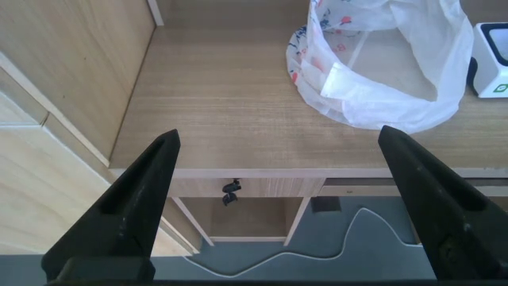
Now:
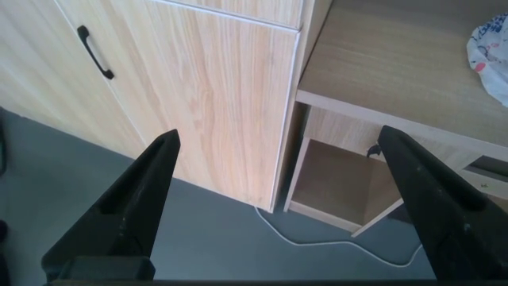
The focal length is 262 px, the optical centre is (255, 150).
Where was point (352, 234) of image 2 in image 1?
[283, 244]
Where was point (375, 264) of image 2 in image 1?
[313, 265]
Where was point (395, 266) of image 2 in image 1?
[331, 259]
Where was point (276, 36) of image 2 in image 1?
[20, 136]
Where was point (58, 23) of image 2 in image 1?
out of view
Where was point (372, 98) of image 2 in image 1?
[195, 153]
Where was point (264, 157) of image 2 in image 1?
hidden
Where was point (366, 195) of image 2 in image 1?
[283, 203]
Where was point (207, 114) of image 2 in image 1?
[39, 210]
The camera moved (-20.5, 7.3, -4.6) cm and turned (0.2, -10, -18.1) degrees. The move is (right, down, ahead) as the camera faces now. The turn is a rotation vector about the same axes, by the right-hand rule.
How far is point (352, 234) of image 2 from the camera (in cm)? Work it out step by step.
In image 1: (283, 244)
Lens distortion: small
Without the rotation = (283, 244) rotated by (-0.2, 10, 18.1) degrees = (298, 259)
Parallax in x = 298 - 352 = -54 px
Pixels from centre = 298 - 255 = 43 px
Depth = (focal length * move right - pixels from centre * move ahead) / parallax = (262 * (-20.5) - 43 * (-4.6)) / (-54) = (-5371 - (-197.8)) / (-54) = -5173.2 / (-54) = 95.8 cm
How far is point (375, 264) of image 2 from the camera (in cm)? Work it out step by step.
In image 1: (313, 265)
Lens distortion: small
Without the rotation = (313, 265) rotated by (-0.2, 10, 18.1) degrees = (321, 291)
Parallax in x = 321 - 375 = -54 px
Pixels from centre = 321 - 255 = 66 px
Depth = (focal length * move right - pixels from centre * move ahead) / parallax = (262 * (-20.5) - 66 * (-4.6)) / (-54) = (-5371 - (-303.6)) / (-54) = -5067.4 / (-54) = 93.8 cm
